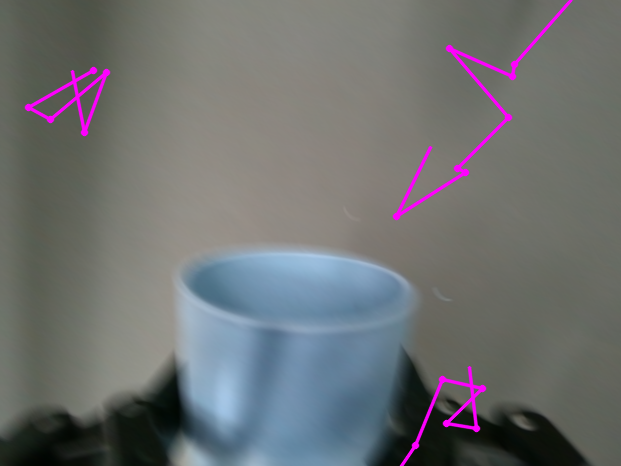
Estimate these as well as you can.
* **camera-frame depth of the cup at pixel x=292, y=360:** 0.098m
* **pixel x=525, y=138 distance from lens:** 0.402m
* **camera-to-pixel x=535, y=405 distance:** 0.538m
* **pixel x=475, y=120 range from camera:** 0.397m
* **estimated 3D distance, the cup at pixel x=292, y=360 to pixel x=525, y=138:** 0.407m
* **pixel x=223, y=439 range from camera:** 0.110m
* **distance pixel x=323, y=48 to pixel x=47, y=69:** 0.296m
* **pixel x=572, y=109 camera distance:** 0.388m
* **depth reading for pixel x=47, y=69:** 0.398m
